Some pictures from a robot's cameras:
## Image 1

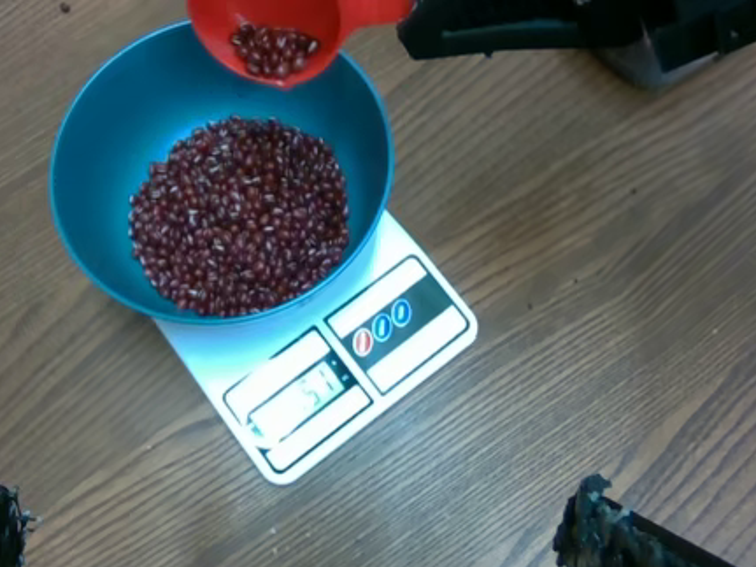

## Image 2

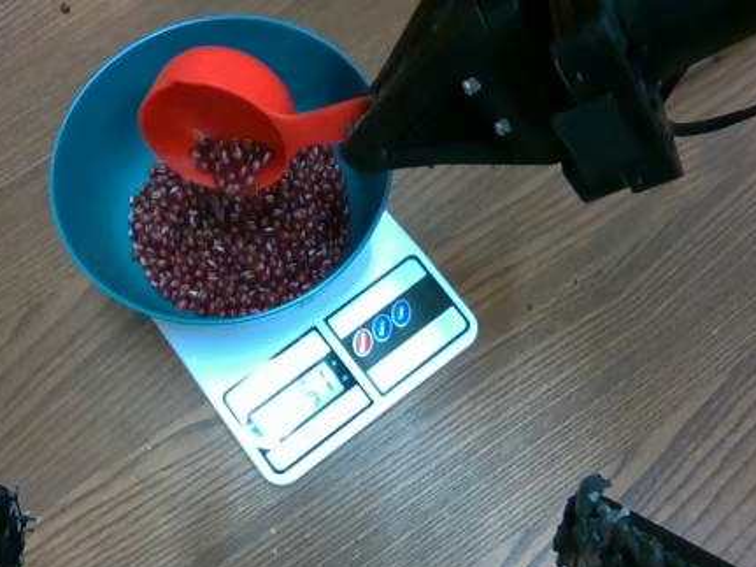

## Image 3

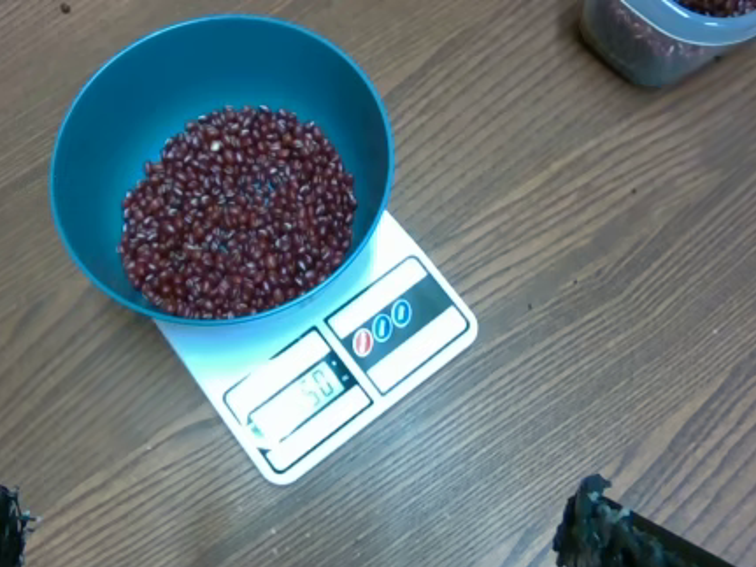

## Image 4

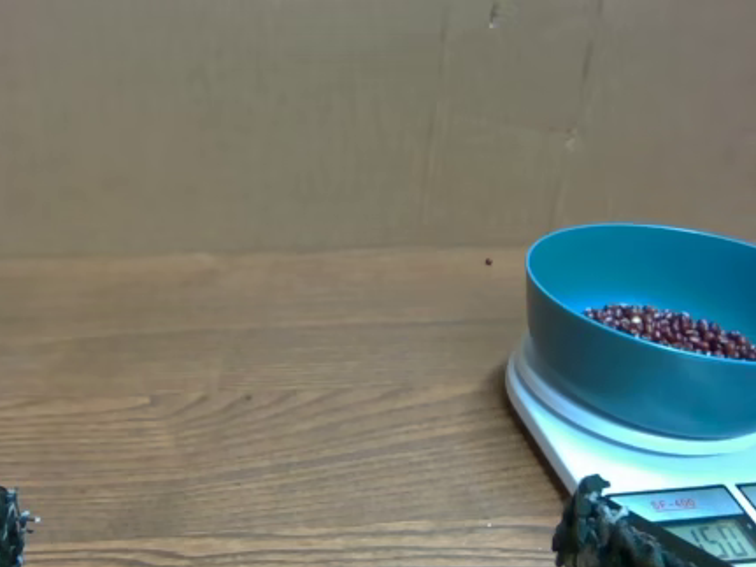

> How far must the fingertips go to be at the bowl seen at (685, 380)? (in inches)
9.9 inches
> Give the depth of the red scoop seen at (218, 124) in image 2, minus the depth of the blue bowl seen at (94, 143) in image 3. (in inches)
-2.5 inches
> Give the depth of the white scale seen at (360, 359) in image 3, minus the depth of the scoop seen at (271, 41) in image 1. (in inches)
3.6 inches
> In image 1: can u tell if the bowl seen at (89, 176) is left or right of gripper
left
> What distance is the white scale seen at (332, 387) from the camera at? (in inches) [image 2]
12.9 inches
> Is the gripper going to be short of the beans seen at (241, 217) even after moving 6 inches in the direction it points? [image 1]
yes
